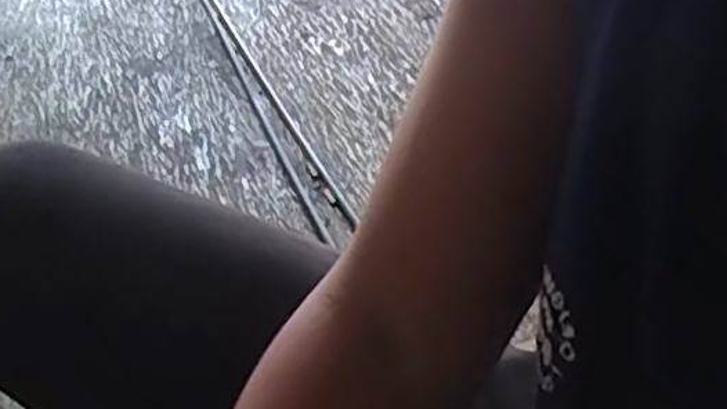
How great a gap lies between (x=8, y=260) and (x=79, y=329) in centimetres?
5.1

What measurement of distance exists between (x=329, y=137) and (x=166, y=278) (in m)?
0.877

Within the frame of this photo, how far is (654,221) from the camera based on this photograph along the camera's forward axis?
0.226 metres

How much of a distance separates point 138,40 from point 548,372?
144.7 centimetres

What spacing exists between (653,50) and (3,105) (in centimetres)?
136.6

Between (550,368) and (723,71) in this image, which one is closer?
(723,71)

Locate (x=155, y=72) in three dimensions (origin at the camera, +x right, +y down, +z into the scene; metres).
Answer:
(-0.381, -0.239, 1.466)

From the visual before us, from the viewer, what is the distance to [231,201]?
1172 mm

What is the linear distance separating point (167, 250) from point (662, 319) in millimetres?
280

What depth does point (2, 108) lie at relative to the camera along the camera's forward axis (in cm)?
137.0

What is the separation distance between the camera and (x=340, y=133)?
4.323 feet

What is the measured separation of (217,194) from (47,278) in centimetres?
79.0

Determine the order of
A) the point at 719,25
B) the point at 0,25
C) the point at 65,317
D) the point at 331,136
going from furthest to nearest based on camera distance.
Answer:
the point at 0,25, the point at 331,136, the point at 65,317, the point at 719,25

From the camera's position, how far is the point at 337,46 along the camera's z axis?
1575 mm

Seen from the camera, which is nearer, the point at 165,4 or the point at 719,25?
the point at 719,25

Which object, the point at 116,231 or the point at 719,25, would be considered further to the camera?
the point at 116,231

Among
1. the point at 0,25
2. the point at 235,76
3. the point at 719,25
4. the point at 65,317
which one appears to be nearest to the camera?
the point at 719,25

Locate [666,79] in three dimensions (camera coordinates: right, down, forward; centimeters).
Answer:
(7.7, -3.2, 21.2)

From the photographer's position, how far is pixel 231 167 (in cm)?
123.4

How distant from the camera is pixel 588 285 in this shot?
0.245m

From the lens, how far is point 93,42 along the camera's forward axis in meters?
1.566

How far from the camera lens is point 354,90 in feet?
4.712

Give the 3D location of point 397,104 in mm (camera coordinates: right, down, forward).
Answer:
(57, -171, 1404)
